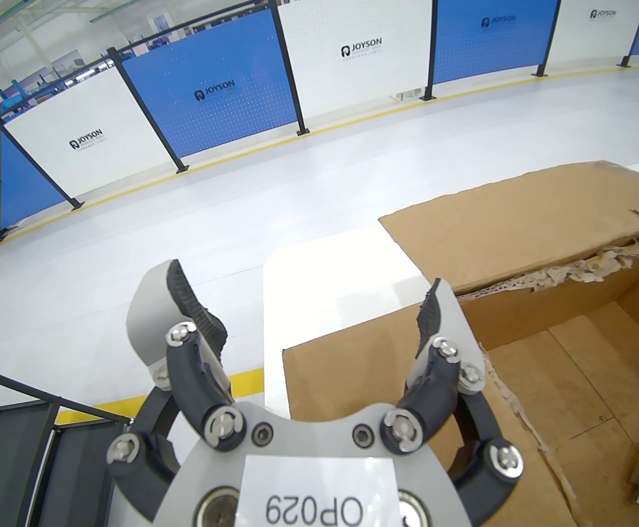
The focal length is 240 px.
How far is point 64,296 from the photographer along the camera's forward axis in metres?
1.60

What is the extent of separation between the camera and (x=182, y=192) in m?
2.18

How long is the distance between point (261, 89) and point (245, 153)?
603mm

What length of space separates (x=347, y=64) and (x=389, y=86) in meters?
0.50

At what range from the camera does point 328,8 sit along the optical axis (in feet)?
6.16

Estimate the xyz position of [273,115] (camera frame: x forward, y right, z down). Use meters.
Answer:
(2.367, -0.365, -1.543)

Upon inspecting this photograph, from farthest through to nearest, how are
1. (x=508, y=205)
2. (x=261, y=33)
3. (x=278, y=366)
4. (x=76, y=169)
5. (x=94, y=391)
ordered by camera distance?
(x=76, y=169) > (x=261, y=33) > (x=94, y=391) > (x=278, y=366) > (x=508, y=205)

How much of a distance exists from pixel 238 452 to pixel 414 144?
2298 millimetres

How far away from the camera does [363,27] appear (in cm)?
200.0

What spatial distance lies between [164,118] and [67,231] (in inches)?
57.23

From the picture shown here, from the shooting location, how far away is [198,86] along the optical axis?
6.851 feet

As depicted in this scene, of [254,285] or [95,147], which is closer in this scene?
[254,285]

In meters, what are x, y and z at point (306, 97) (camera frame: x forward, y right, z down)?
(2.323, -0.038, -1.700)

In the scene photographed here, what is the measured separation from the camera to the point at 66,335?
137.4cm

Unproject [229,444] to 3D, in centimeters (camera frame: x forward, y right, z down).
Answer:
(7.0, -2.4, 5.3)

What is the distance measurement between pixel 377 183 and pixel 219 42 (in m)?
1.83

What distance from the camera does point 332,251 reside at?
44.4 centimetres

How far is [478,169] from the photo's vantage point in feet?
5.10

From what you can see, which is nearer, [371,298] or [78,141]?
[371,298]

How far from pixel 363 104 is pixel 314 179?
1317 millimetres

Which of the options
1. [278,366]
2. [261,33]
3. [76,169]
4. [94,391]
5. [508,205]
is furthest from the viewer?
[76,169]

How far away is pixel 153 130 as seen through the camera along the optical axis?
2.26 meters

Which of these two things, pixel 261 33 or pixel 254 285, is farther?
pixel 261 33
